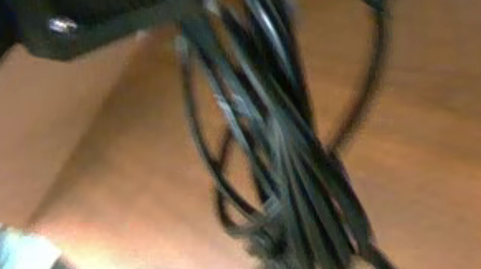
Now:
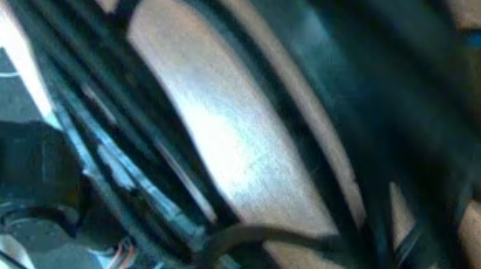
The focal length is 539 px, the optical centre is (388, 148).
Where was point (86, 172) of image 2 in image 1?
out of view
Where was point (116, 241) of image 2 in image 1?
out of view
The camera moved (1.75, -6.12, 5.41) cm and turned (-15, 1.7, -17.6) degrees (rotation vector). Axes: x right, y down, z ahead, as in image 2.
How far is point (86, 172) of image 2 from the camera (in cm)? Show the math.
In image 1: out of view, so can't triangulate
Depth by eye ≈ 46.6 cm
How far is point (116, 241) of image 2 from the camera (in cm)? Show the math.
In image 1: out of view, so can't triangulate
Depth by eye ≈ 48.0 cm
